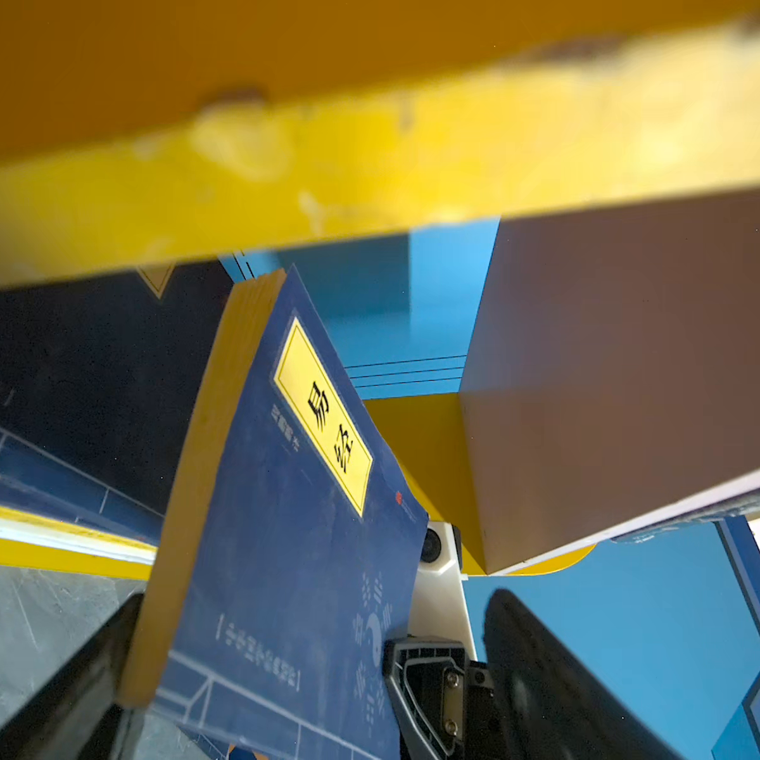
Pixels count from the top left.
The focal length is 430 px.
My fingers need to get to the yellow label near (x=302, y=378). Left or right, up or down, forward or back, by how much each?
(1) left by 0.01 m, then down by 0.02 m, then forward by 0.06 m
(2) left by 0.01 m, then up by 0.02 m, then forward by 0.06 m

2

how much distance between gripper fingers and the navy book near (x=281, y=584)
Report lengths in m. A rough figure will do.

0.03 m.

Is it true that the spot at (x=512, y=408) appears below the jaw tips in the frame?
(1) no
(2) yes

1

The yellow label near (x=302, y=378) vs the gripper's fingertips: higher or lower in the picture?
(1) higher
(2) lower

1

